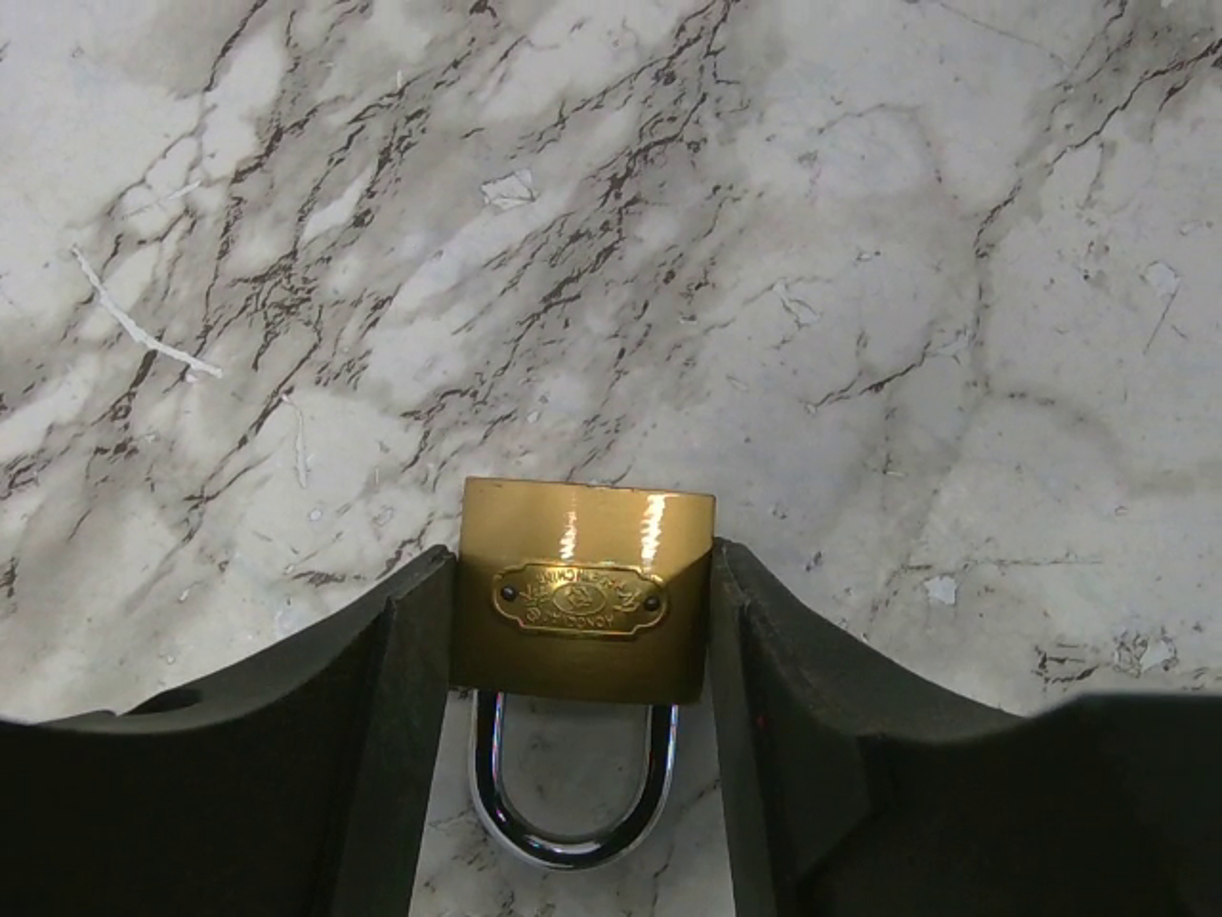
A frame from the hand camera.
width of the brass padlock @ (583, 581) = 0.029 meters
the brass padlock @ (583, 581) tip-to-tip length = 0.074 meters
